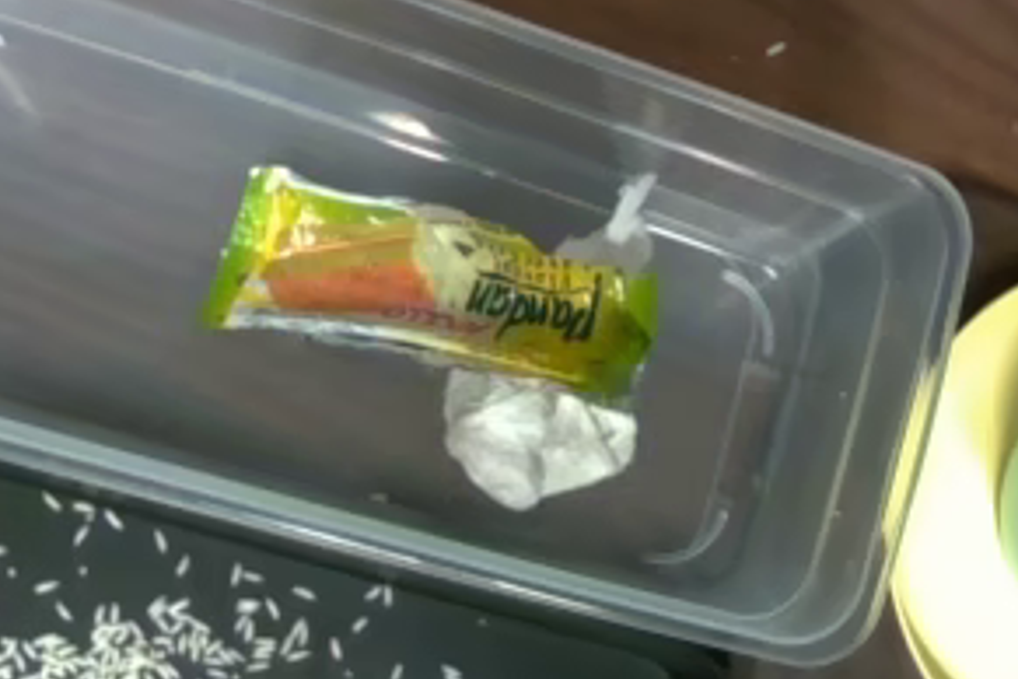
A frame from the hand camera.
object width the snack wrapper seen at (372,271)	0.043 m.
